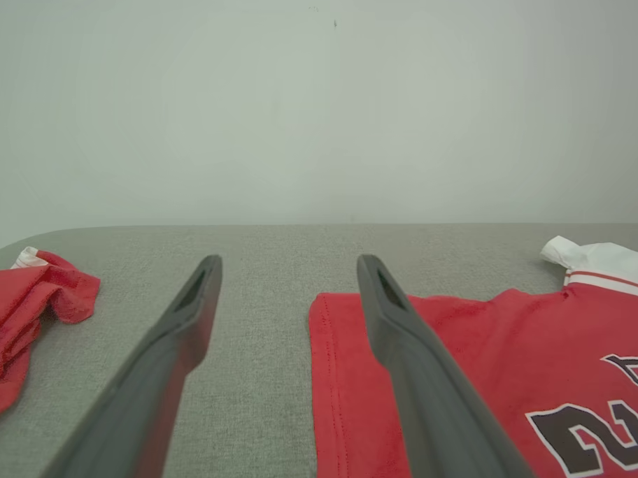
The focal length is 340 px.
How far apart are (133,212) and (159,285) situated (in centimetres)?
32.0

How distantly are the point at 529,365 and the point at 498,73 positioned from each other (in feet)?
1.551

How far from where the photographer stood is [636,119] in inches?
24.27

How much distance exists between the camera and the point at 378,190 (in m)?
0.611

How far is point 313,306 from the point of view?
11.19 inches

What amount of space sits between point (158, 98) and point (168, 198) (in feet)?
0.531

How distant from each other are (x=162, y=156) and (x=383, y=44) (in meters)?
0.381

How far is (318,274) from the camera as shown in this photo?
0.340 metres

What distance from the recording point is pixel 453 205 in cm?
64.8

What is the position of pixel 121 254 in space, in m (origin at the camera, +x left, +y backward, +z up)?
(0.215, -0.349, -0.018)

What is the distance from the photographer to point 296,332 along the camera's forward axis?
0.268 meters

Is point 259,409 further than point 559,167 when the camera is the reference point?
No

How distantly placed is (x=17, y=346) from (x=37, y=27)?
459 mm

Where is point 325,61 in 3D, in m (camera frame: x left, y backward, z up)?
(-0.009, -0.500, 0.264)

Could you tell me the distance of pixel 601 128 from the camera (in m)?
0.616

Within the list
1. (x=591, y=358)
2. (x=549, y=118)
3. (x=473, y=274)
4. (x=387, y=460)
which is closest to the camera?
(x=387, y=460)

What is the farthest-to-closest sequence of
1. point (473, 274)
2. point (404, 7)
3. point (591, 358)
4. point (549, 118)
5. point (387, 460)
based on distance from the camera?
point (549, 118) > point (404, 7) > point (473, 274) > point (591, 358) > point (387, 460)

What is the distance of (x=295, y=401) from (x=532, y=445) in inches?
5.51

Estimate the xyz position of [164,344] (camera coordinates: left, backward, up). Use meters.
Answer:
(0.034, -0.071, -0.023)

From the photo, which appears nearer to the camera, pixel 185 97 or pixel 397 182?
pixel 185 97

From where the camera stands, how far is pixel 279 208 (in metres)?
0.598

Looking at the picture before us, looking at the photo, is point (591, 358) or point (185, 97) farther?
point (185, 97)

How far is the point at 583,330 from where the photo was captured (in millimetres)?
284
